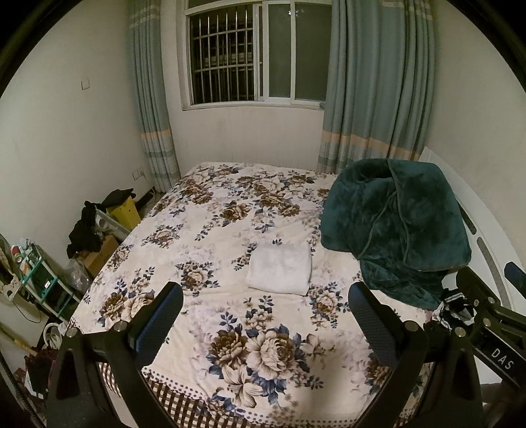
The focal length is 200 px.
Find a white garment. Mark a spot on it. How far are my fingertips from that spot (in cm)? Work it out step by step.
Where the fingertips would meet: pixel (265, 274), depth ~ 13.1 cm
White garment: pixel (280, 272), depth ~ 65.6 cm
Forward = object depth - fingertip depth = 65.6 - 13.1 = 52.5 cm
Right of the fingertips ~ 4.8 cm
Down from the fingertips ~ 13.5 cm
Total distance = sqrt(forward**2 + right**2 + down**2) = sqrt(52.5**2 + 4.8**2 + 13.5**2) = 54.4 cm
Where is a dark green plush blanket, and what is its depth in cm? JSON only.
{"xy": [394, 224], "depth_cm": 68.4}
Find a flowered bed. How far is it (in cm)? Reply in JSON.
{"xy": [230, 211], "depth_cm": 91.7}
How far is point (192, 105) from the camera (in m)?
1.269
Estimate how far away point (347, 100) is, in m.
0.974
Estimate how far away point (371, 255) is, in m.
0.667
